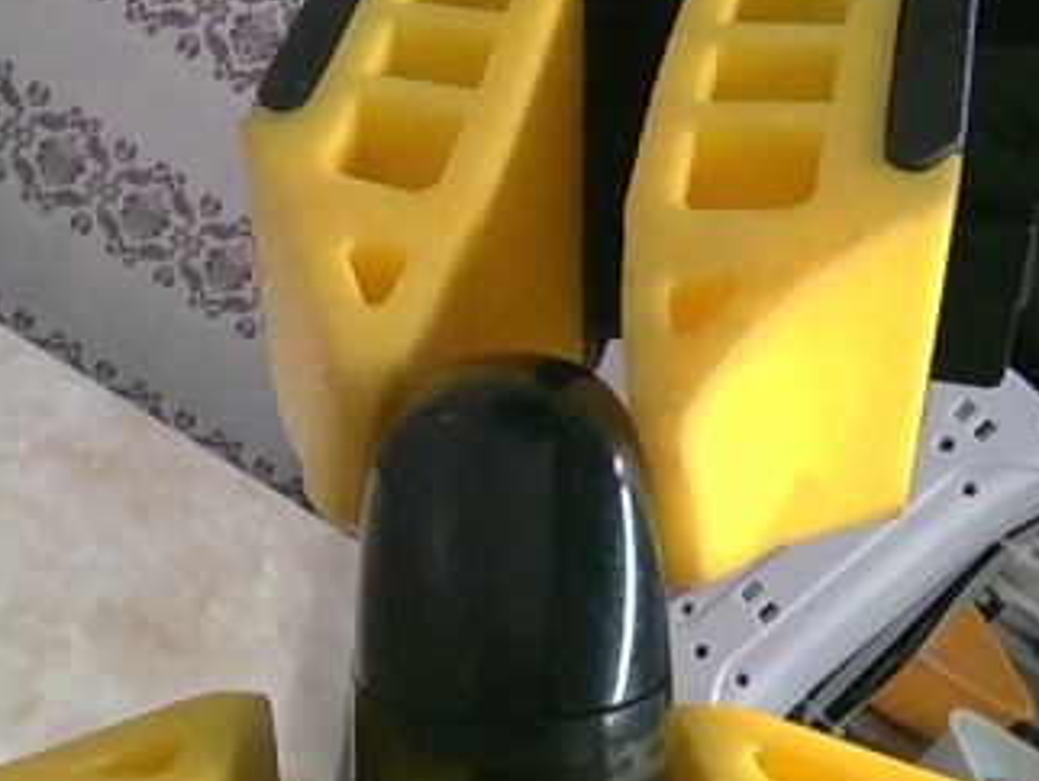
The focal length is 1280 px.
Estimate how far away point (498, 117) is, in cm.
11.4
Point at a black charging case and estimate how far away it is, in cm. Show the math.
Pixel: (508, 547)
Edge pixels: (353, 708), (672, 708)
Span in pixels = 672 - 353 = 319 px
Physical span ≈ 2.1 cm
Depth = focal length × physical span / span in pixels = 1280 × 2.1 / 319 = 8.4 cm
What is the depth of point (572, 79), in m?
0.13
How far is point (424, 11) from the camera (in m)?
0.13
